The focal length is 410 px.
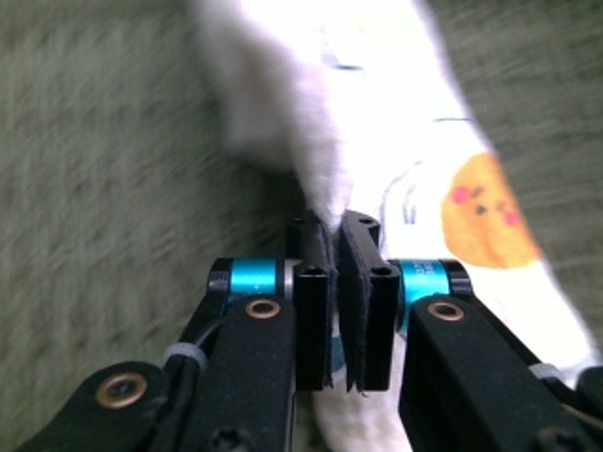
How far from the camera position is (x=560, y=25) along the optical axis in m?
0.168

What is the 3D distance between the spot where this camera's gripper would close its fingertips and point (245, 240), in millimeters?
29

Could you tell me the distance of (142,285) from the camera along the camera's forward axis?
122 millimetres

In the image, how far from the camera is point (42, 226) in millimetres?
121

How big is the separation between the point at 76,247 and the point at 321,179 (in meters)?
0.077

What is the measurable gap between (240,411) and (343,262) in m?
0.049

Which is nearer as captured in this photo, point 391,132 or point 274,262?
point 274,262

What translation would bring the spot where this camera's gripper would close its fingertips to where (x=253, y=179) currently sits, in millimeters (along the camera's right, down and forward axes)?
(-22, -23, 21)

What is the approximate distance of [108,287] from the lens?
0.120 m

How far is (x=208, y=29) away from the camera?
14.1 cm

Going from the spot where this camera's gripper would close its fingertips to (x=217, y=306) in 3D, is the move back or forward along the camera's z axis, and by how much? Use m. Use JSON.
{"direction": "back", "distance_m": 0.037}

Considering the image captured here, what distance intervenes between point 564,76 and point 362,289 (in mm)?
143

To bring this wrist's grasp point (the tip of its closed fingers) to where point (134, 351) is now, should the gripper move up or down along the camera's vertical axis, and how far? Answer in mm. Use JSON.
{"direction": "down", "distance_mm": 29}

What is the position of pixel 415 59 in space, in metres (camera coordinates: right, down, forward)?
(0.042, -0.061, 0.151)

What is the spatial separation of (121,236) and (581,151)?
0.548ft

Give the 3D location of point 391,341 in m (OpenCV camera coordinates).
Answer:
(0.018, 0.023, 0.082)

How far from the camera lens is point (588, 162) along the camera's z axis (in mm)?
156

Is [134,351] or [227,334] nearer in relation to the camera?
[227,334]

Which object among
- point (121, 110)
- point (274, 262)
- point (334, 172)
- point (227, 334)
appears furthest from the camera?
point (121, 110)

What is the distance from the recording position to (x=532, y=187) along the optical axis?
0.150 meters

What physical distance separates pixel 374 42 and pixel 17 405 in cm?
16.1

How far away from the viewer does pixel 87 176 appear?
127 millimetres

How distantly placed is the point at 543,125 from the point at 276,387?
0.152m

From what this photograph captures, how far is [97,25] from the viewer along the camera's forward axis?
0.454ft

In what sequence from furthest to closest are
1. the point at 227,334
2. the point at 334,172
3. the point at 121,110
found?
the point at 121,110 > the point at 334,172 > the point at 227,334

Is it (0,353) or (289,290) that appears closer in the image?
(289,290)

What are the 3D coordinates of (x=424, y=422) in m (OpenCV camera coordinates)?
(0.021, 0.033, 0.069)
